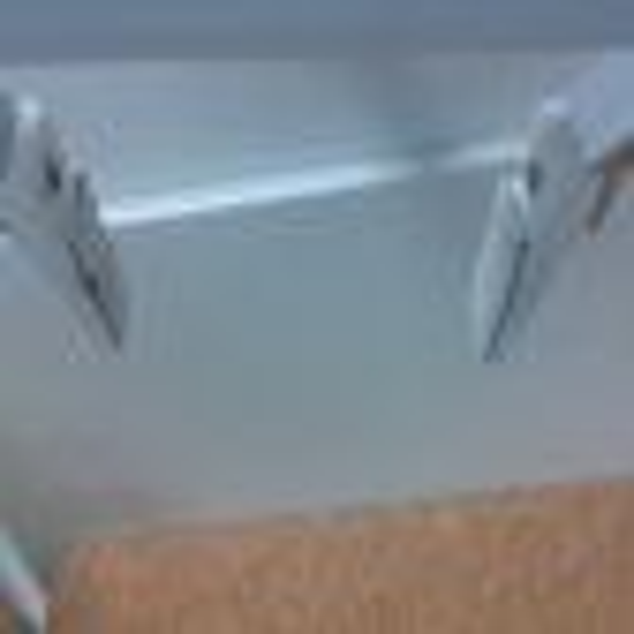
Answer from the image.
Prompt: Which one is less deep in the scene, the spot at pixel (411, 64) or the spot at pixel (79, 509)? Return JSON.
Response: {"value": "spot at pixel (411, 64)"}

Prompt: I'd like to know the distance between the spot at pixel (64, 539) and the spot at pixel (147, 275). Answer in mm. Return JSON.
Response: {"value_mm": 236}

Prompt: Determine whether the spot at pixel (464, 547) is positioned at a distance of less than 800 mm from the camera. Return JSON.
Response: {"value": true}

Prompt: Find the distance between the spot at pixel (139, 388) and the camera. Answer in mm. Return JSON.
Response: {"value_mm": 466}

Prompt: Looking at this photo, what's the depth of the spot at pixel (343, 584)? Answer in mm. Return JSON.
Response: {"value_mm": 492}

